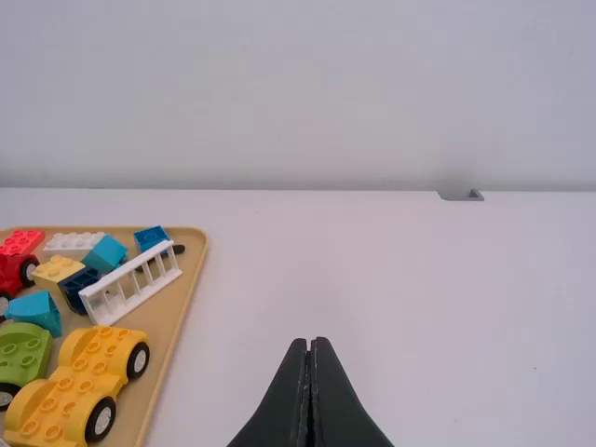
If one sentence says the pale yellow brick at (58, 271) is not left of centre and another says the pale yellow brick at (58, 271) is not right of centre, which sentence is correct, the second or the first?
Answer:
the second
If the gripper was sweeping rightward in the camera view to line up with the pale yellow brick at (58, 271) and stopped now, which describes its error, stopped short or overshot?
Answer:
overshot
